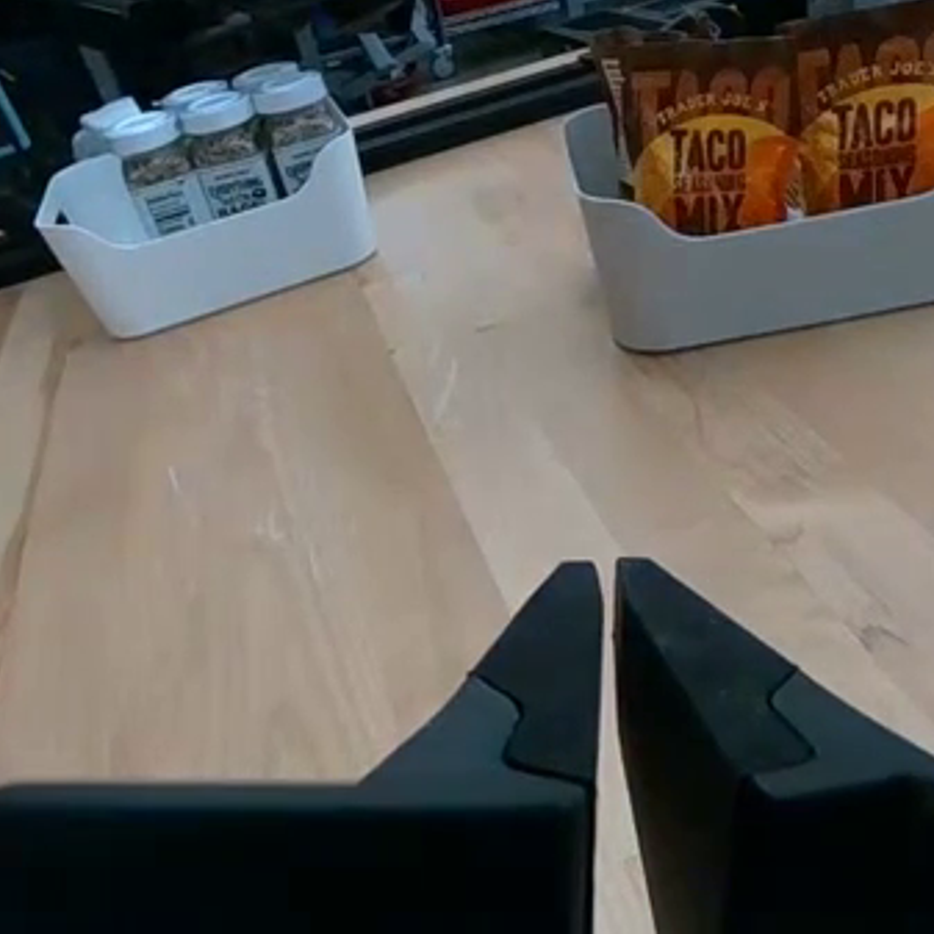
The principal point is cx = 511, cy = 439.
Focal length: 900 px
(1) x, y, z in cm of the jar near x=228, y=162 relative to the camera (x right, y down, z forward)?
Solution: [-17.7, -17.1, 55.0]
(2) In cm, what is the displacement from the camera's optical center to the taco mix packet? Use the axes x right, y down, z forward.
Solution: [12.8, -13.9, 38.9]
